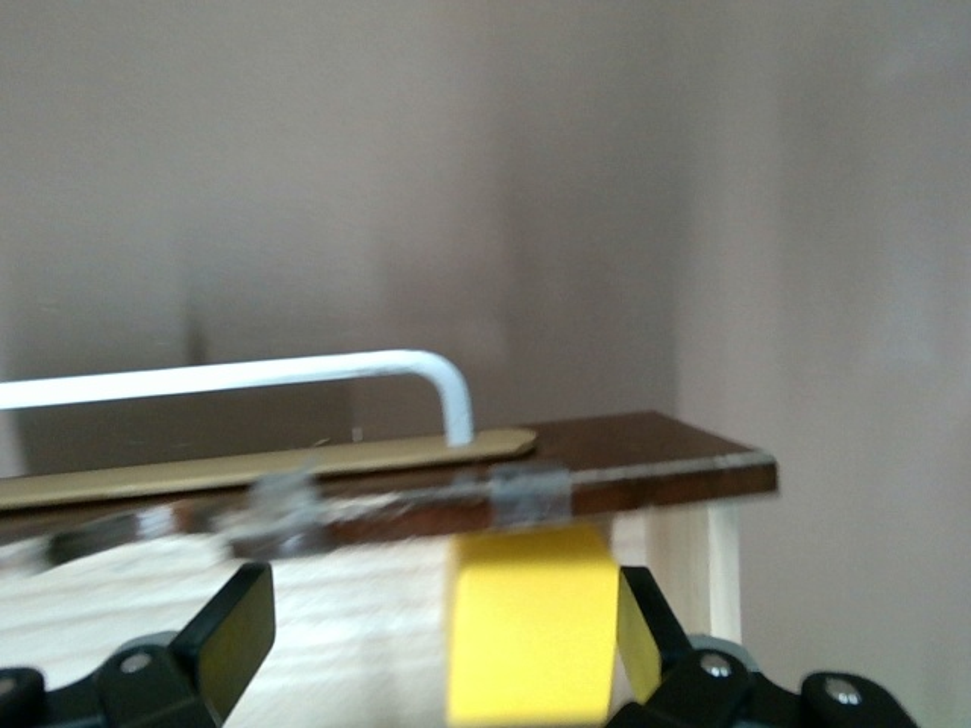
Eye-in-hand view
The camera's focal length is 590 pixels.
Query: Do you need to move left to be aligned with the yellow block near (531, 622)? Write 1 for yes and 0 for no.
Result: 0
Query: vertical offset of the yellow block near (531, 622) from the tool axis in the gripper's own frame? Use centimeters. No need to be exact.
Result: The gripper should go 4 cm down.
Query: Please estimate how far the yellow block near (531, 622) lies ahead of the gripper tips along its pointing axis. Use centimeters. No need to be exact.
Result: Looks like 5 cm.
